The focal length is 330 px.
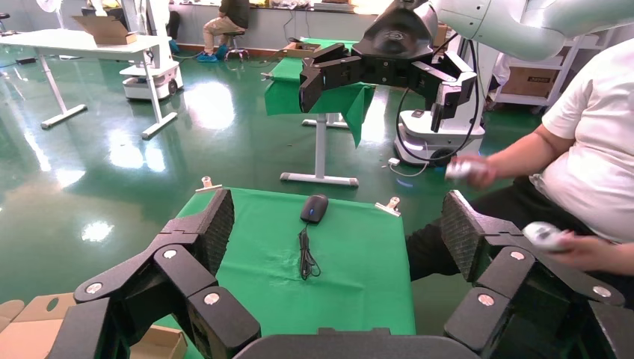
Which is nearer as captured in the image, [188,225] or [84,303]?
[84,303]

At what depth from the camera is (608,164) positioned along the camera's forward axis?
56.7 centimetres

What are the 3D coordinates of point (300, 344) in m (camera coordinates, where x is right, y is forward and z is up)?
(-0.004, 0.071, -0.035)

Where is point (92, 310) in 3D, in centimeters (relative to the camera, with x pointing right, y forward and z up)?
(-5.8, 8.3, -3.2)

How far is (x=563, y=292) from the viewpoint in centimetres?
9.6

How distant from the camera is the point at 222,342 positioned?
0.244ft

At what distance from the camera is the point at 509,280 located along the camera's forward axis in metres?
0.094

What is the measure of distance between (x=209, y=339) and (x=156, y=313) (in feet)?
0.104

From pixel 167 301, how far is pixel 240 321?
39mm

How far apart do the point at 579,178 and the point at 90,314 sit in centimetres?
75.8

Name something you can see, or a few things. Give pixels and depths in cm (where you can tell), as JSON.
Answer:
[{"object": "seated person", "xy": [591, 149], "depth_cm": 59.7}, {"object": "black mouse", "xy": [314, 208]}]

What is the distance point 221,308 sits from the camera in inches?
3.30

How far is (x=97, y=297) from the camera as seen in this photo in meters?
0.088

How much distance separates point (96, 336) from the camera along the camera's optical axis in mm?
75

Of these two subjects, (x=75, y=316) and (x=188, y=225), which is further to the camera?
(x=188, y=225)

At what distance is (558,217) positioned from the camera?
63.5 cm

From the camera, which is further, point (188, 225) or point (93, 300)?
point (188, 225)

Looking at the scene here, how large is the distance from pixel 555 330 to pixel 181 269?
4.56 inches
